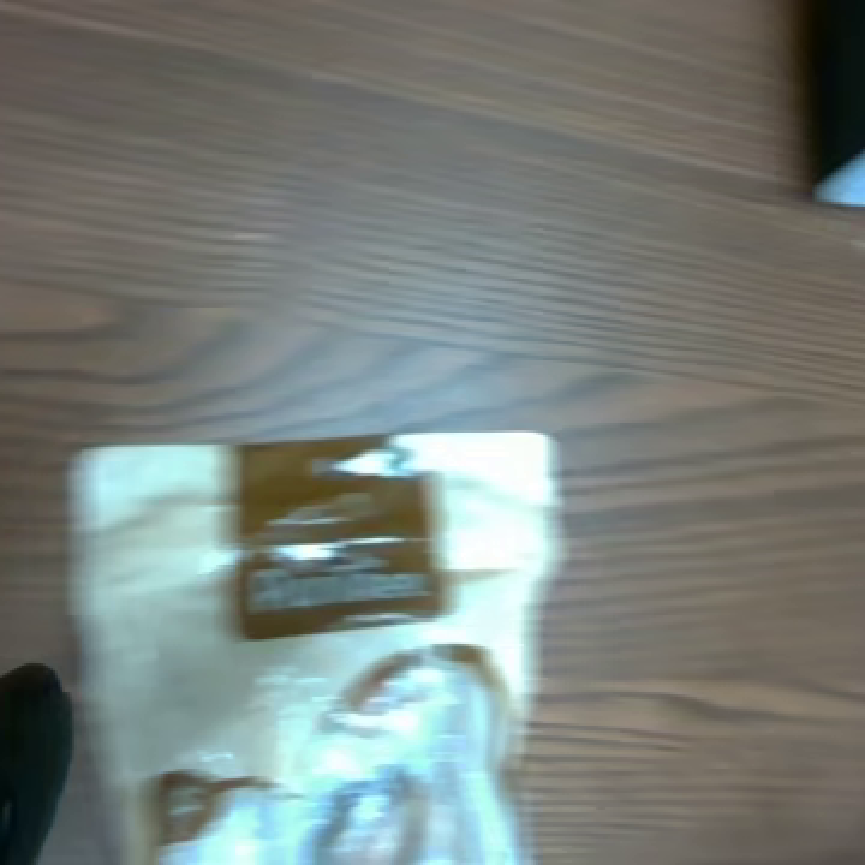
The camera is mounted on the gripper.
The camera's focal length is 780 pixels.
Range to the tan Pantree snack pouch @ (x=308, y=580)? Give it in centimeters. Answer: Approximately 24.5 cm.
how much to nudge the hand left or right for the tan Pantree snack pouch @ (x=308, y=580)
Give it in centimeters. Answer: That's 5.0 cm to the left.
